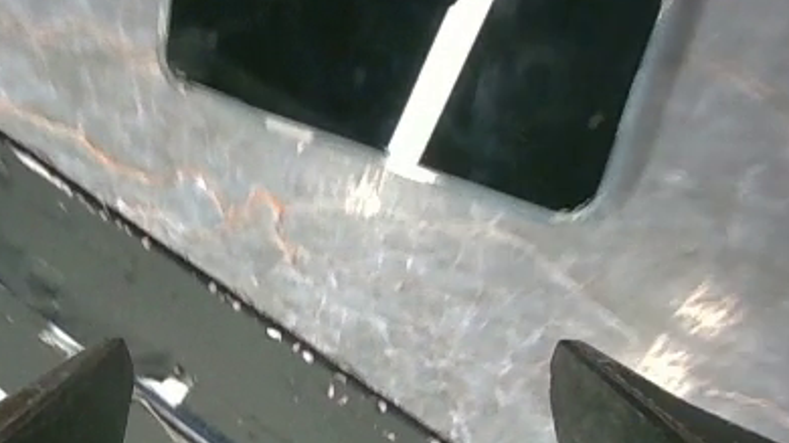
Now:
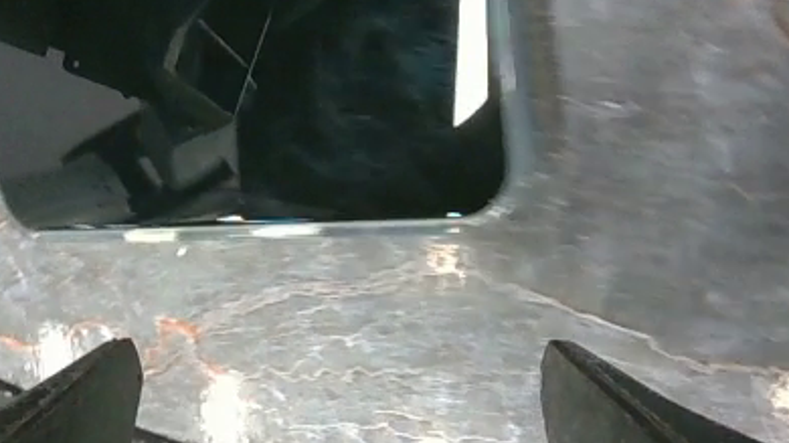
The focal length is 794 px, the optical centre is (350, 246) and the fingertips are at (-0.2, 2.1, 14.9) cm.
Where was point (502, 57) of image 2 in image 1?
[626, 118]
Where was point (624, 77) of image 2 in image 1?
[694, 162]
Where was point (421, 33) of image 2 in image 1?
[577, 80]
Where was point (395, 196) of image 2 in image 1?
[503, 177]
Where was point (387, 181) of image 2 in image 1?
[503, 164]
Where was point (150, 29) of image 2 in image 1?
out of view
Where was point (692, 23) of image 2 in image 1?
[754, 147]
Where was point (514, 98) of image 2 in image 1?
[622, 147]
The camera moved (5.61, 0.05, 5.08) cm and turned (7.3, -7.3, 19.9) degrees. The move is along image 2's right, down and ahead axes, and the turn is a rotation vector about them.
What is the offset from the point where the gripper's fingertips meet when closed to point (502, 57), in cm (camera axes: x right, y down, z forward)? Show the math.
Same point in image 1: (626, 118)
Lens distortion: small
With the camera's turn undone = (626, 118) rotated by (-7.3, 7.3, -19.9) degrees = (691, 108)
Parallax in x = 691 - 502 = 189 px
Pixels from centre = 691 - 350 = 341 px
Depth = (focal length · move right - pixels from centre · move ahead) / parallax = (794 · 5.61 - 341 · 5.08) / 189 = (4454.34 - 1732.28) / 189 = 2722.06 / 189 = 14.4 cm
Right of the camera = (x - centre x) · depth / focal length = (502 - 350) · 14.4 / 794 = 2.8 cm
Down from the camera = (y - centre y) · depth / focal length = (57 - 246) · 14.4 / 794 = -3.4 cm
Offset = (right, down, depth) - fingertips = (2.8, -3.4, 14.4) - (-0.2, 2.1, 14.9) = (3.0, -5.5, -0.5) cm
Between the fingers? no
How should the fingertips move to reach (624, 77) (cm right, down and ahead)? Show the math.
Same point in image 1: (694, 162)
Lens distortion: small
With the camera's turn undone = (694, 162) rotated by (-7.3, 7.3, -19.9) degrees = (778, 124)
Parallax in x = 778 - 624 = 154 px
Pixels from centre = 778 - 350 = 428 px
Depth = (focal length · move right - pixels from centre · move ahead) / parallax = (794 · 5.61 - 428 · 5.08) / 154 = (4454.34 - 2174.24) / 154 = 2280.1 / 154 = 14.8 cm
Right of the camera = (x - centre x) · depth / focal length = (624 - 350) · 14.8 / 794 = 5.1 cm
Down from the camera = (y - centre y) · depth / focal length = (77 - 246) · 14.8 / 794 = -3.2 cm
Offset = (right, down, depth) - fingertips = (5.1, -3.2, 14.8) - (-0.2, 2.1, 14.9) = (5.3, -5.3, -0.1) cm
Between the fingers? no
